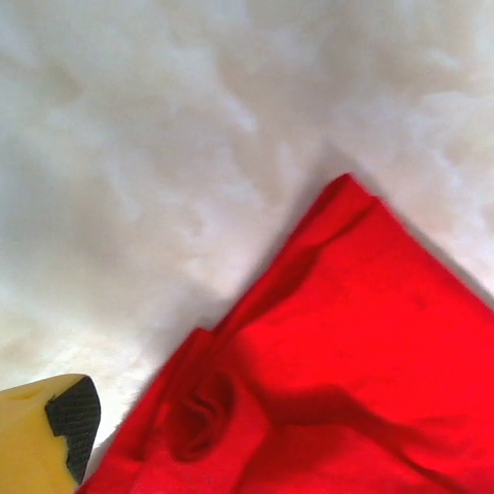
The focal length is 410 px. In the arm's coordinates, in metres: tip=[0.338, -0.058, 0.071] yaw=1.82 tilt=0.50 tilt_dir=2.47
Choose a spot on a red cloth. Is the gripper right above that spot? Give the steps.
Red cloth: pixel (356, 375)
Going straight down, the gripper lands at: (237, 323)
Gap right in the image ≈ 0.048 m
Gap up in the image ≈ -0.028 m
Image right, in the arm's axes = (cos(yaw), sin(yaw)) = (cos(1.82), sin(1.82)) = (-0.247, 0.969)
Image up, in the arm's axes = (-sin(yaw), cos(yaw)) = (-0.969, -0.247)
Move = gap right * image right + gap up * image up = 0.048 * (-0.247, 0.969) + (-0.028) * (-0.969, -0.247) = (0.015, 0.053) m
Target = tip + move = (0.338, -0.058) + (0.015, 0.053) = (0.353, -0.005) m
Distance to move = sqrt(0.015^2 + 0.053^2) = 0.055 m
Lined up (within 0.02 m)? 0.055 >= 0.02, so no
